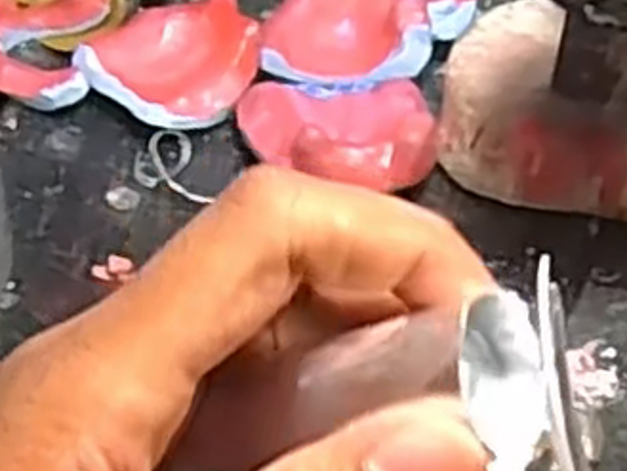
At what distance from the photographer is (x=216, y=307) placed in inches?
7.16

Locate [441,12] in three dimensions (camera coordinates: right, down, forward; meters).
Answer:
(0.048, -0.086, 0.464)

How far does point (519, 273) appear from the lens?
395 mm

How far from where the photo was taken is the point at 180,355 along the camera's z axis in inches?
7.13

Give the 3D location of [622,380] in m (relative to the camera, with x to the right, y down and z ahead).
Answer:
(0.090, 0.042, 0.368)

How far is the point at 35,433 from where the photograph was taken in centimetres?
17.7

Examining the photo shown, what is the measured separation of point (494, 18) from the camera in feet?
1.44

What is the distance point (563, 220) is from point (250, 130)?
111mm

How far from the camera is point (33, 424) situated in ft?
0.58

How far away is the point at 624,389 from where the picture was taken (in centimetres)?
36.5

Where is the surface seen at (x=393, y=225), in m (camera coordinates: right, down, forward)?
(0.012, -0.002, 0.190)

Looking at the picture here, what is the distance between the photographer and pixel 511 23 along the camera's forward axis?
43.9 centimetres

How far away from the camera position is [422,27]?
1.479ft
